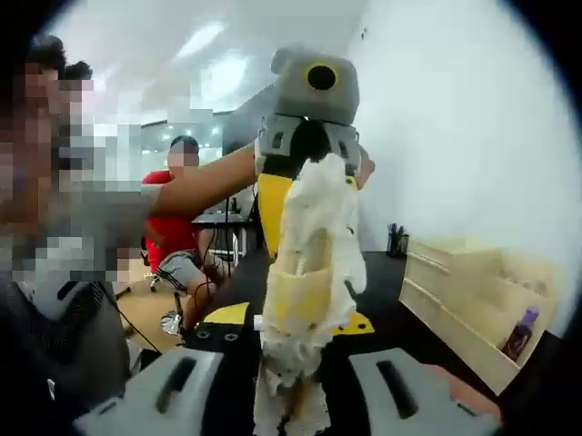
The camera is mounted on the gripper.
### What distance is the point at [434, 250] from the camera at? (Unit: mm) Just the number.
265

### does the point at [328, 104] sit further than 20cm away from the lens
No.

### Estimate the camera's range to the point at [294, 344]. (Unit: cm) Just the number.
7.3

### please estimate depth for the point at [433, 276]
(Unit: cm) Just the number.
26.1

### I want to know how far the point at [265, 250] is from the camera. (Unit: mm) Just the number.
799

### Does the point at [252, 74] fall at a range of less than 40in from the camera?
No.

